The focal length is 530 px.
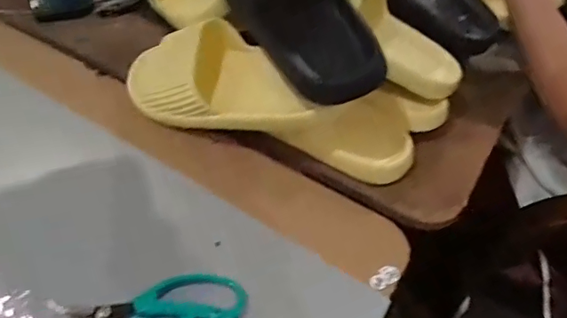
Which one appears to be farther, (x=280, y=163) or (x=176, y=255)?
(x=280, y=163)

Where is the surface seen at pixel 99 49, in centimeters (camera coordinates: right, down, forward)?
(-22.8, -13.6, 65.4)

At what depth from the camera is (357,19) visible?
0.49 m

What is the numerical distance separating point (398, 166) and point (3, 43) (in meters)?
0.50

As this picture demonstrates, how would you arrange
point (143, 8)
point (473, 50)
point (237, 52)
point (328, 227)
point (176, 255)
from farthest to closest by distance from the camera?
point (143, 8), point (473, 50), point (237, 52), point (328, 227), point (176, 255)

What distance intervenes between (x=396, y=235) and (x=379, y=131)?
0.11 m

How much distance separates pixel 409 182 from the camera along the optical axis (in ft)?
1.72

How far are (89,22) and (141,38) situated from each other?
0.08 m

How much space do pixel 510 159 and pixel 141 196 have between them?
1.888 ft

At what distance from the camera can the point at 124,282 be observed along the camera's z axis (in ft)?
1.39

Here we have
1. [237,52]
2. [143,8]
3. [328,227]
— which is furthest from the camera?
[143,8]

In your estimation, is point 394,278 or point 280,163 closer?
point 394,278

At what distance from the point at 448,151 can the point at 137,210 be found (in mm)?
324

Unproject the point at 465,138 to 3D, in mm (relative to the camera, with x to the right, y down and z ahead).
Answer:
(200, -23, 580)

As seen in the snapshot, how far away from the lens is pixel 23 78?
60.7 centimetres

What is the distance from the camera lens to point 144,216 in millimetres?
475

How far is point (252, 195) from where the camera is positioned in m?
0.52

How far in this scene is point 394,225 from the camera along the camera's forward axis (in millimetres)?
489

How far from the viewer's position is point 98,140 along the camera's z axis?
1.733 ft

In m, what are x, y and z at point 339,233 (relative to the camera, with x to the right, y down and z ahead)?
(0.053, 0.069, 0.492)

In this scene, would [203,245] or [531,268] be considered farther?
[531,268]

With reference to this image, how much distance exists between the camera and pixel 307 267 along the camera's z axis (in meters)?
0.45

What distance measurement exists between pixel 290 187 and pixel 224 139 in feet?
0.30
